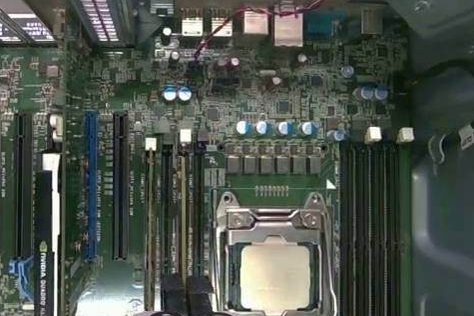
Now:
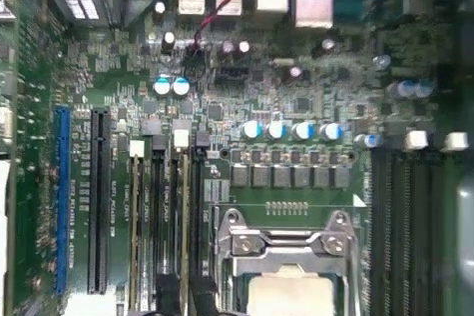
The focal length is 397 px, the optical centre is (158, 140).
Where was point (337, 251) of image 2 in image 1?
[313, 225]
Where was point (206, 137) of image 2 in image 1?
[205, 134]
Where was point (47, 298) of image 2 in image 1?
[82, 261]
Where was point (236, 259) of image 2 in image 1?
[231, 232]
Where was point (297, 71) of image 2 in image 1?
[278, 80]
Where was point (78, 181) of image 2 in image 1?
[103, 171]
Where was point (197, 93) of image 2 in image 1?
[197, 99]
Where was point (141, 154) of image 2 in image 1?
[154, 148]
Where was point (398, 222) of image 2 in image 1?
[363, 201]
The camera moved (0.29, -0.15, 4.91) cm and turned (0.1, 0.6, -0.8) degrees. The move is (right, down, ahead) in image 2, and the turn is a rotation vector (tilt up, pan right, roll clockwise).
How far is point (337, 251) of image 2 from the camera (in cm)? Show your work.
Match in image 1: (313, 225)
Lens distortion: small
With the camera's turn undone = (313, 225) rotated by (-0.1, -0.6, 0.8) degrees = (307, 228)
Disparity in x = 307 − 337 = -30 px
Pixels from centre = 307 − 158 = 149 px
Depth = (focal length × move right − pixels from centre × move ahead) ÷ disparity = (397 × 0.29 − 149 × 4.91) ÷ (-30) = (115.13 − 731.59) ÷ (-30) = -616.46 ÷ (-30) = 20.5 cm
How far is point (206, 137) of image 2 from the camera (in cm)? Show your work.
Match in image 1: (205, 134)
Lens distortion: small
With the camera's turn undone = (205, 134) rotated by (-0.1, -0.6, 0.8) degrees = (201, 135)
Disparity in x = 201 − 206 = -5 px, too small to triangulate
Estimated depth ≈ 18.4 cm
